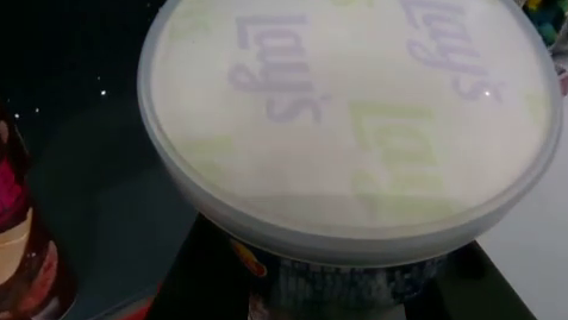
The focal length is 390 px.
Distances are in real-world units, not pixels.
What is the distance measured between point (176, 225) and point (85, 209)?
86 millimetres

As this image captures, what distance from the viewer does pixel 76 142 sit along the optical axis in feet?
1.392

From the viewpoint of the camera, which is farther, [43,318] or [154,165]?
[154,165]

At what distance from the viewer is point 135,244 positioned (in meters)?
0.325

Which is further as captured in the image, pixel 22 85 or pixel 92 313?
pixel 22 85

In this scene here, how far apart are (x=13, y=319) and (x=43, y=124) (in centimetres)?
26.8

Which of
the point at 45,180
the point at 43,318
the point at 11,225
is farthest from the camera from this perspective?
the point at 45,180

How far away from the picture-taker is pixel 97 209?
352 mm

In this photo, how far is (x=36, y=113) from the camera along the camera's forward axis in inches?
17.70

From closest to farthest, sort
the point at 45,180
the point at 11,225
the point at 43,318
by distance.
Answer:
the point at 11,225 < the point at 43,318 < the point at 45,180

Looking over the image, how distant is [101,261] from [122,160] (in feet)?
0.416

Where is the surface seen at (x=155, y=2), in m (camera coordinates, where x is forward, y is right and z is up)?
(0.479, -0.154, 0.190)

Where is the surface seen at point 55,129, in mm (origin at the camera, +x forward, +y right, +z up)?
(439, -254, 34)

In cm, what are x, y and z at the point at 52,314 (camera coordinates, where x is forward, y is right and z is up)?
(26.2, -15.7, -10.5)

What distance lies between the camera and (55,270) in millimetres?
252

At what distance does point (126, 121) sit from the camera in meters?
0.457

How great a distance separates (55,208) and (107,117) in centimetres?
14.4

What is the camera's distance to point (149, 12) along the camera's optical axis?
480 mm

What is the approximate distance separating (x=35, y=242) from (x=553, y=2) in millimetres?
665

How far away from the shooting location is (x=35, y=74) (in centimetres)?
43.6

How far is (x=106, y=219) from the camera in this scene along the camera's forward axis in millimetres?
345

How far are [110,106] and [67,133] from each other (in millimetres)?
62
